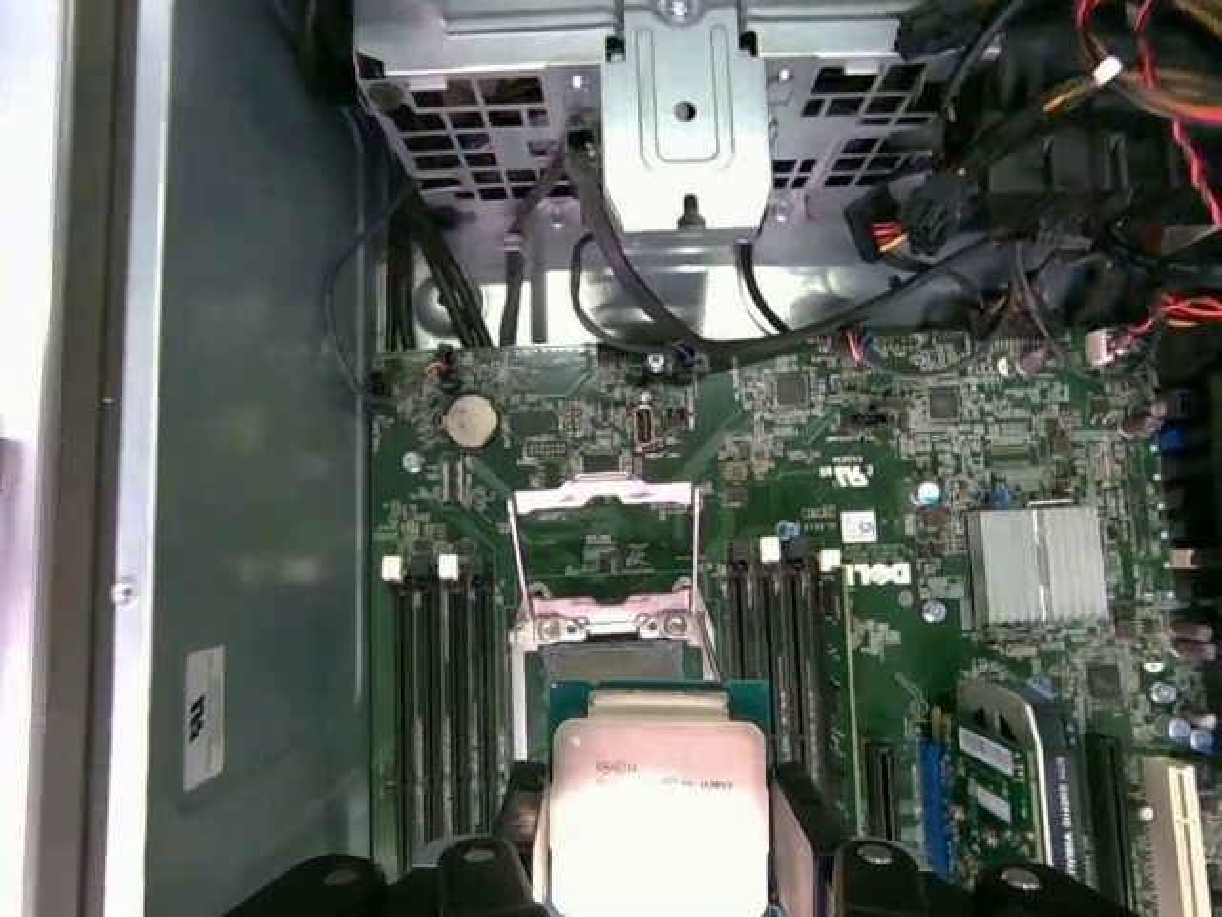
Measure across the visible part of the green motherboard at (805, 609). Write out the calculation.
True span ≈ 29.6 cm
Endpoints: (373, 589), (1162, 626)
Span in the image = √((1162 − 373)² + (626 − 589)²) = 790 px
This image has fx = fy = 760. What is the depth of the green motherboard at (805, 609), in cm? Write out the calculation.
Distance = focal length × true span ÷ span in the image = 760 × 29.6 ÷ 790 = 28.5 cm
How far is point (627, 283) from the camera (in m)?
0.235
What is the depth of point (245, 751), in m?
0.191
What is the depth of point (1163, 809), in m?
0.266
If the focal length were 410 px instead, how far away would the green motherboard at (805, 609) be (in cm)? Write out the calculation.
Distance = focal length × true span ÷ span in the image = 410 × 29.6 ÷ 790 = 15.4 cm
